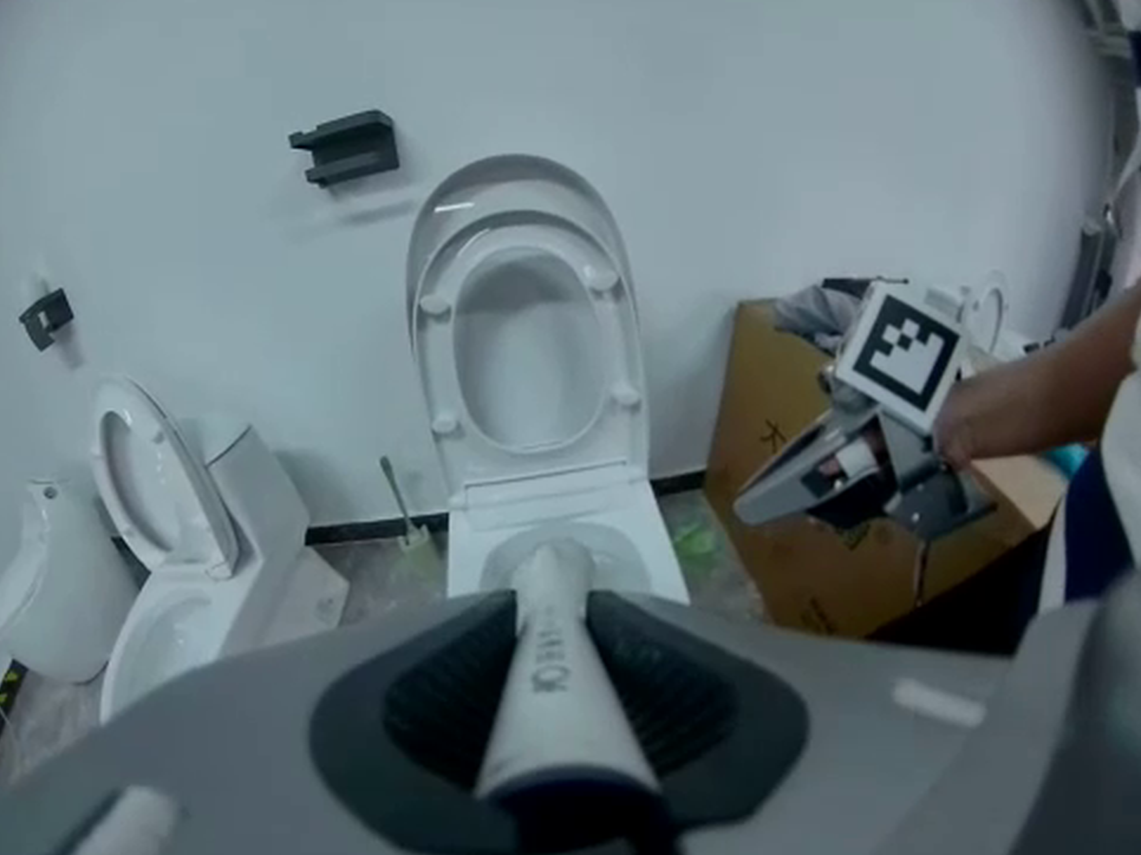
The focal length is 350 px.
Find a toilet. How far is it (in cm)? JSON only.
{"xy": [634, 542], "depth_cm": 55.8}
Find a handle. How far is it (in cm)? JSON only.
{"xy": [553, 648], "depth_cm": 9.2}
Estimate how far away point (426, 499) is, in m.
1.053
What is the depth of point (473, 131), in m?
0.564
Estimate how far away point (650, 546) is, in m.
0.545
